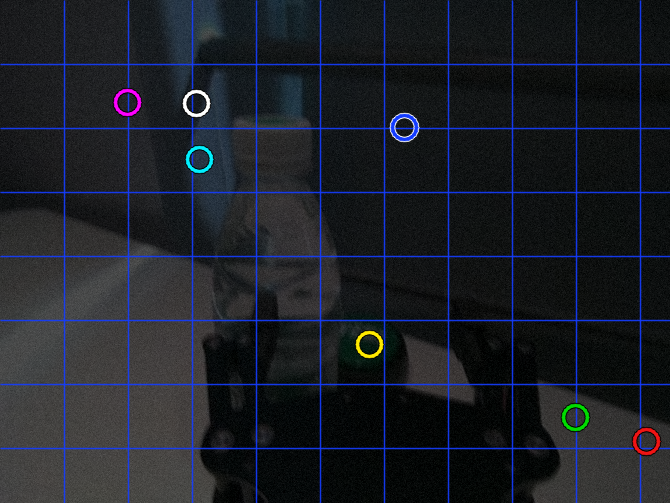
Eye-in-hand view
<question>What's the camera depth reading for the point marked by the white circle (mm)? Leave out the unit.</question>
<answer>597</answer>
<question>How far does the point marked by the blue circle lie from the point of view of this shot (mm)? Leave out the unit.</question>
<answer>785</answer>
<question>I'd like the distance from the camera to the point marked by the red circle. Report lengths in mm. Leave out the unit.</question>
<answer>299</answer>
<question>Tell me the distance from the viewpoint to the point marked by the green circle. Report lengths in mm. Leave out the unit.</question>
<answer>316</answer>
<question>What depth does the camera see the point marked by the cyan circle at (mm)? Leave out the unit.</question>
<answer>629</answer>
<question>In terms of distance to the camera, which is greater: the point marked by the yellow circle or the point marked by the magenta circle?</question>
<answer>point marked by the magenta circle</answer>
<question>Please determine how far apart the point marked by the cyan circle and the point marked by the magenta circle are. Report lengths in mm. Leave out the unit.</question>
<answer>136</answer>
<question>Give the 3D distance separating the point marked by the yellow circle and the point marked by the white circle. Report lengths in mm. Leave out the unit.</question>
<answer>459</answer>
